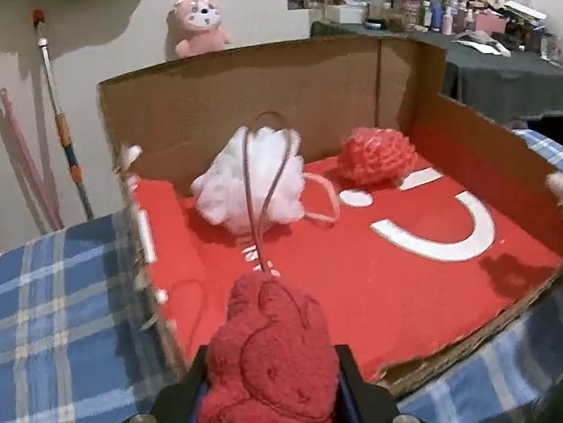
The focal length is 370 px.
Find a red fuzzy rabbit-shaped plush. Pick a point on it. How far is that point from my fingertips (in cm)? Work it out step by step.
Where the fingertips would meet: pixel (272, 358), depth ≈ 13.1 cm
Red fuzzy rabbit-shaped plush: pixel (267, 412), depth ≈ 8.2 cm
Ahead = object depth - fingertip depth = 8.2 - 13.1 = -4.9 cm
Right of the fingertips ≈ -0.1 cm
Down from the fingertips ≈ 0.1 cm
Straight-line distance = √(ahead² + right² + down²) = √((-4.9)² + (-0.1)² + 0.1²) = 4.9 cm
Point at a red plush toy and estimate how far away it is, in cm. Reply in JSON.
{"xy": [373, 156], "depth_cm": 33.1}
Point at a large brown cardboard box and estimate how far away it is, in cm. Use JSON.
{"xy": [330, 86], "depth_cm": 34.1}
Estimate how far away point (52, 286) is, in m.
0.278
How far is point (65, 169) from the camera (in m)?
1.094
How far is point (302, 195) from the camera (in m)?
0.345
